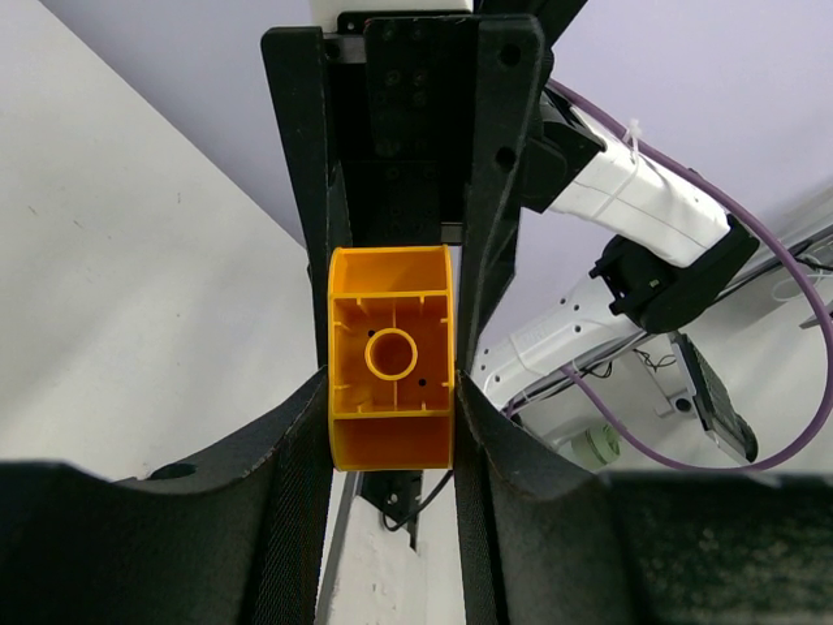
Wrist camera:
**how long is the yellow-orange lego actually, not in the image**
It's 5.8 centimeters long.

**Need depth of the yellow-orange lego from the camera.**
Depth: 13.1 centimeters.

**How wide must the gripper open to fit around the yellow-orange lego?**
Roughly 3.1 centimeters.

